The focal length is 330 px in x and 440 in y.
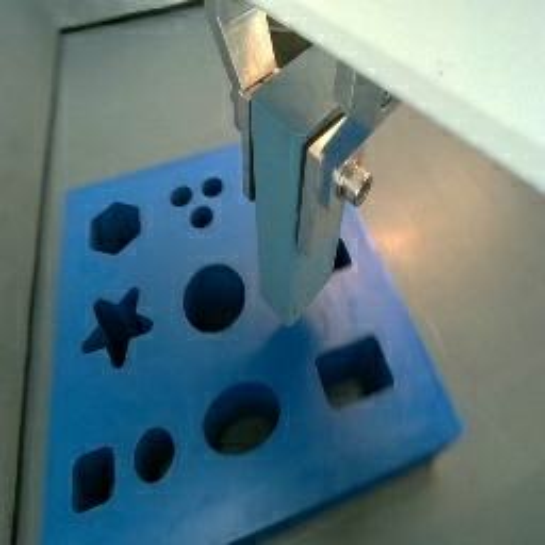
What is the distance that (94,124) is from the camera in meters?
0.407

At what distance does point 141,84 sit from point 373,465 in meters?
0.441

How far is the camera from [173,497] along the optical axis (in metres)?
0.175

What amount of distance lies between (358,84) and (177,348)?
16.5 cm

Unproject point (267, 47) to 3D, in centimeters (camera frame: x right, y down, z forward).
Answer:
(0.0, -6.6, 12.8)

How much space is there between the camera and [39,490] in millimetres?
222

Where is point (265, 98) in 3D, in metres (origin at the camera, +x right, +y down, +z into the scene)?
(0.000, -0.049, 0.123)

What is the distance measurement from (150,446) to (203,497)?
4.3 cm

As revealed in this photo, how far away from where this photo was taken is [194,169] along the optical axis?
0.291m

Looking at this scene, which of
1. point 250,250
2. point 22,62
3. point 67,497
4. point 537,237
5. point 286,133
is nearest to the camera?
point 286,133

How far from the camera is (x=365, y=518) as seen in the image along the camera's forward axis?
0.696 feet

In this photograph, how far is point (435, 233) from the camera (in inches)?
12.60

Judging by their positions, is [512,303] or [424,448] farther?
[512,303]

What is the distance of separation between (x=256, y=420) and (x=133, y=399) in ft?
0.283

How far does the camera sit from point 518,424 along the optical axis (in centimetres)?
23.7

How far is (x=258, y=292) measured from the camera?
0.232 meters

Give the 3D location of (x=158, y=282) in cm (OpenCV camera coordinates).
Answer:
(-7.7, 0.4, 23.8)

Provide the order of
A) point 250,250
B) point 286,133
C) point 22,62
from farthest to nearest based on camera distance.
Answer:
point 22,62 > point 250,250 > point 286,133

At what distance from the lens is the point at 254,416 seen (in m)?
0.239

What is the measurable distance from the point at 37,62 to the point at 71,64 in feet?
0.163

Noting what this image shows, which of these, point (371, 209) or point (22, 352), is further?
point (371, 209)

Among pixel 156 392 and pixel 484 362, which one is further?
pixel 484 362

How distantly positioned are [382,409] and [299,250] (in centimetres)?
9.2
